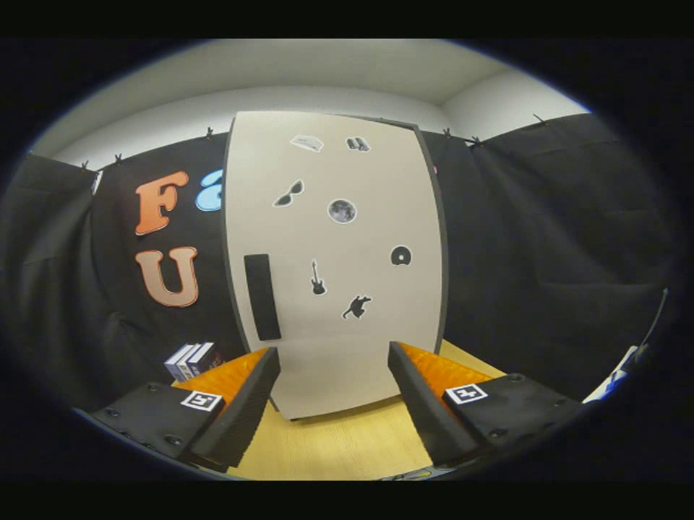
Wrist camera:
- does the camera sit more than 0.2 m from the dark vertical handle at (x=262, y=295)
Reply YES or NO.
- YES
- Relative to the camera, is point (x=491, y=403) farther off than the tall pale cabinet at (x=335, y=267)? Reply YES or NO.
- NO
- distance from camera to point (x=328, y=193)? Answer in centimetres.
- 35.8 cm
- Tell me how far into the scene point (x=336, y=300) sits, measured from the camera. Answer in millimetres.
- 370 mm
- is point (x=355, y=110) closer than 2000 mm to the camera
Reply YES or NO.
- YES
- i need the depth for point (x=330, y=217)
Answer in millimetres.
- 360 mm
